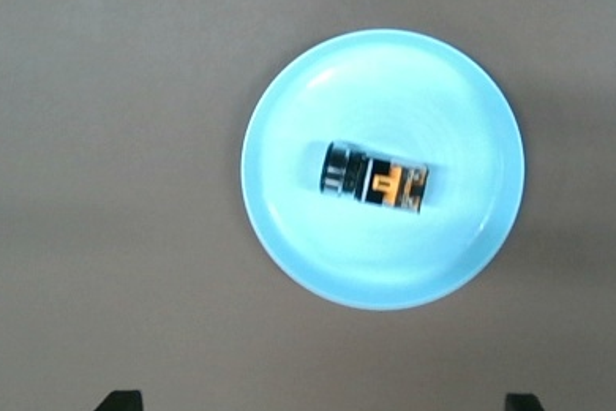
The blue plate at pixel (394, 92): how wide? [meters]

Around 0.185 meters across.

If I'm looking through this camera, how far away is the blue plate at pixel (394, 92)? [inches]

15.8 inches from the camera.

